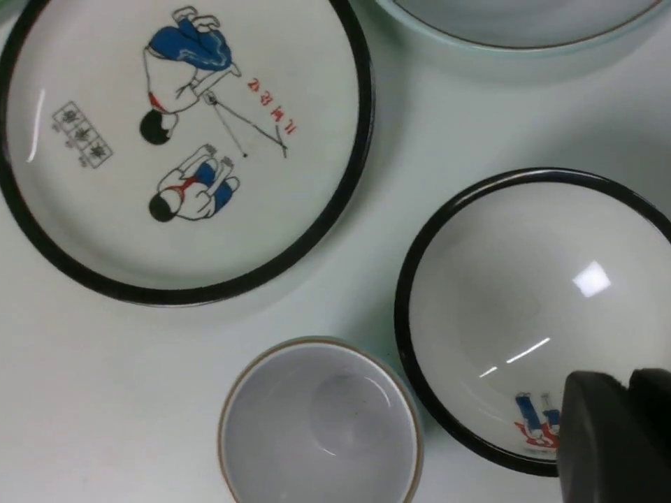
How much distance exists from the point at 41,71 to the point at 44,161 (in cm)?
4.5

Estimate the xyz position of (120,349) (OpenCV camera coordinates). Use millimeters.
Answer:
(-104, 48, 312)

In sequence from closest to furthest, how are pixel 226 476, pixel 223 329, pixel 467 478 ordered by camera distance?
pixel 226 476
pixel 467 478
pixel 223 329

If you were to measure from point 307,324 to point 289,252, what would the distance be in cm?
3.8

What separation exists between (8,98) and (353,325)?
0.202 m

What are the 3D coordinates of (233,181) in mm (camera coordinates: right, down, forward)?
(-48, -33, 303)

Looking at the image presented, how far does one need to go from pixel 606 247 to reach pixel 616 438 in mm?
169

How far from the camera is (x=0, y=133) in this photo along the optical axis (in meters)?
0.319

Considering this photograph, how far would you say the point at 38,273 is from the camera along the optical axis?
325 mm

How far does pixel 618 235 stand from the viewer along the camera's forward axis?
23.8 centimetres

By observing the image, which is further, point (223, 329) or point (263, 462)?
point (223, 329)

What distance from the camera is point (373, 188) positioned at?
0.298 m

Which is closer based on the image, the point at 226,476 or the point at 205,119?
the point at 226,476

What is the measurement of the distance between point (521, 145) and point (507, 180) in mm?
61

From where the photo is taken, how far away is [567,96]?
0.287 metres

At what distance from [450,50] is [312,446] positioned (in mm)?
195

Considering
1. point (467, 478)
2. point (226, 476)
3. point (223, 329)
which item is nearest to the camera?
point (226, 476)

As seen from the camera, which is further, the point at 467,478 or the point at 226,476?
the point at 467,478

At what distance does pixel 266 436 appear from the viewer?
253 mm

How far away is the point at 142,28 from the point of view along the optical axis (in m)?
0.319

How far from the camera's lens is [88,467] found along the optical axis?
1.013 ft

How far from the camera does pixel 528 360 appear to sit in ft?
0.848

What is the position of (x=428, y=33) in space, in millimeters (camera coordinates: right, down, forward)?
(42, -97, 280)
